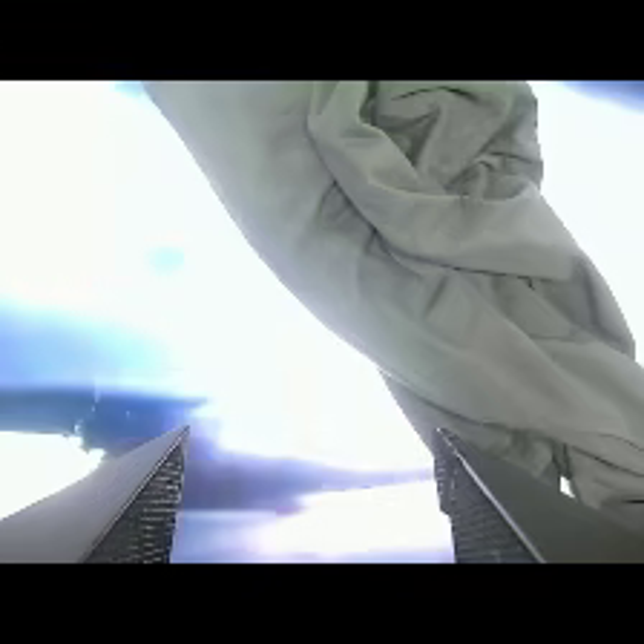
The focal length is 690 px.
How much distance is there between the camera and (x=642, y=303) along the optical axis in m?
0.48
